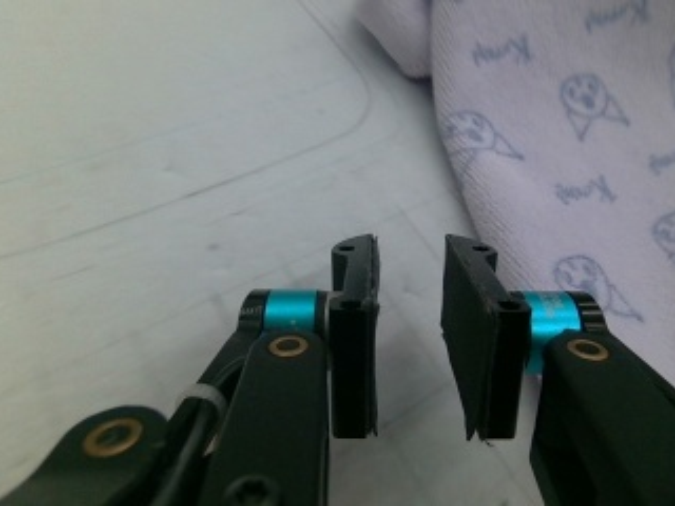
Depth estimate for the spot at pixel <98, 283>, please. A rough figure will do. Use a full sentence. -> From where the picture was taken, the spot at pixel <98, 283> is about 11 cm away.
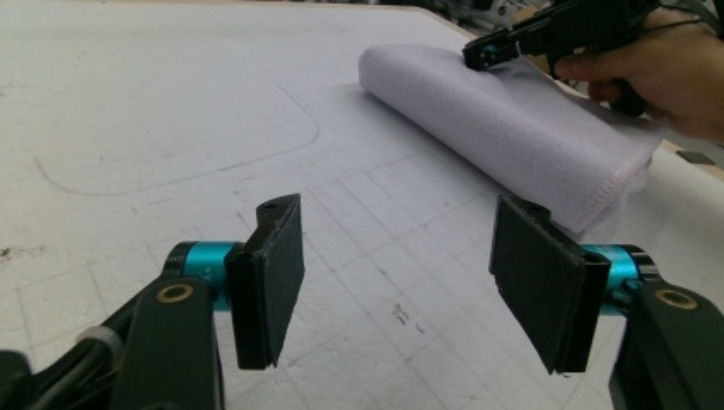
Depth estimate for the spot at pixel <94, 216>, please. A rough figure will do. Use a full sentence. -> From where the picture was taken, the spot at pixel <94, 216> is about 15 cm away.
